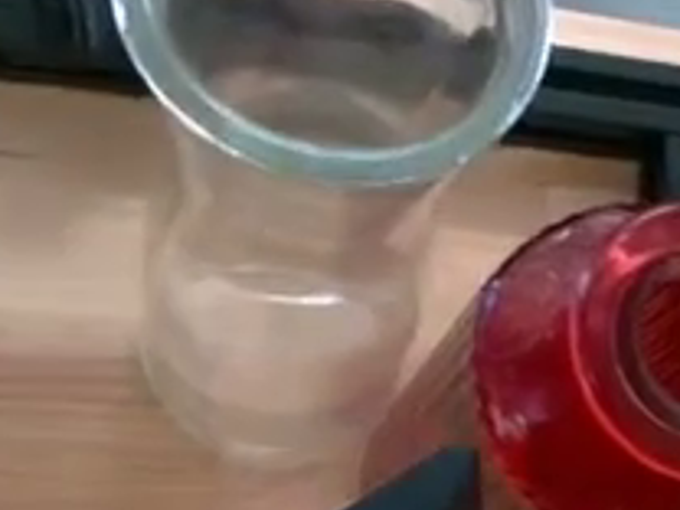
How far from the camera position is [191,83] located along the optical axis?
0.375ft

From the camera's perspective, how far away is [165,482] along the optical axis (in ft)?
0.786

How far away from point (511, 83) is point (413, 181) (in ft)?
0.054

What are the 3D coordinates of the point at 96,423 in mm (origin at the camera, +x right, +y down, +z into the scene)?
(-49, 36, 242)

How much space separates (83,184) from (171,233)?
0.022 m

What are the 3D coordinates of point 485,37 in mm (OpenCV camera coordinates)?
(17, -25, 123)

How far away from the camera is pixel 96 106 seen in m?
0.266

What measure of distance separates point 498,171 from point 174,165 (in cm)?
7.7

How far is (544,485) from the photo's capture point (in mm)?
107

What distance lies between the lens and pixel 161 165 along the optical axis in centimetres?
26.3

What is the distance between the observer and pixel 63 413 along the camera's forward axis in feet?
0.796

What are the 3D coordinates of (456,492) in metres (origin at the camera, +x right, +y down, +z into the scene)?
(0.010, 0.020, 0.090)

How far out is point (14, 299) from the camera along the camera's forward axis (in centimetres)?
24.9

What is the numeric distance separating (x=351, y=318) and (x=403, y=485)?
16.2cm

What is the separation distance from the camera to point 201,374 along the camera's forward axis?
9.75 inches

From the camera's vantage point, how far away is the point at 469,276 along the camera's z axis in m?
0.262
